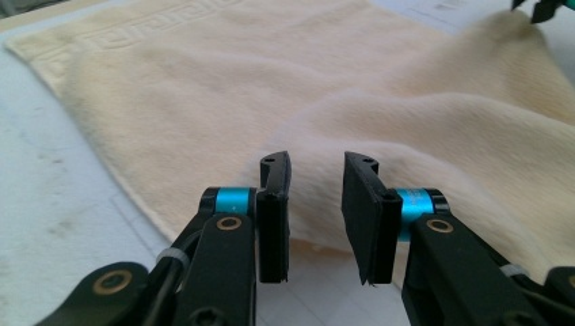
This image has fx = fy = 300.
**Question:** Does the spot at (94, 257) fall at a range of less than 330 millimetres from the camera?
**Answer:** yes

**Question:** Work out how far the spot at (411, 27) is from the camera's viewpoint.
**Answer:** I'd estimate 342 millimetres.

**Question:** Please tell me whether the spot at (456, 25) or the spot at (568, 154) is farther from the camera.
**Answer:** That would be the spot at (456, 25).

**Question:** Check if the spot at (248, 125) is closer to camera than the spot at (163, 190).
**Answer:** no

